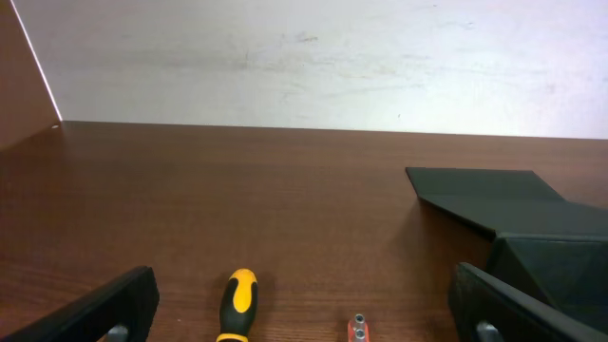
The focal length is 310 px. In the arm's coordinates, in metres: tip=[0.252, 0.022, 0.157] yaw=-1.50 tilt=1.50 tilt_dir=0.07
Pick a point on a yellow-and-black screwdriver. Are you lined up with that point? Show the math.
Yellow-and-black screwdriver: pixel (239, 299)
Where the gripper would land if lowered vertically: below the image
Gap right in the image ~ -0.050 m
Gap up in the image ~ 0.096 m
Image right, in the arm's axes = (cos(yaw), sin(yaw)) = (cos(-1.50), sin(-1.50)) = (0.071, -0.997)
Image up, in the arm's axes = (-sin(yaw), cos(yaw)) = (0.997, 0.071)
Move = gap right * image right + gap up * image up = -0.050 * (0.071, -0.997) + 0.096 * (0.997, 0.071) = (0.092, 0.057) m
Target = tip + move = (0.252, 0.022) + (0.092, 0.057) = (0.344, 0.079) m
Distance to move = sqrt(0.092**2 + 0.057**2) = 0.108 m
Lined up (within 0.02 m)? 0.108 >= 0.02, so no
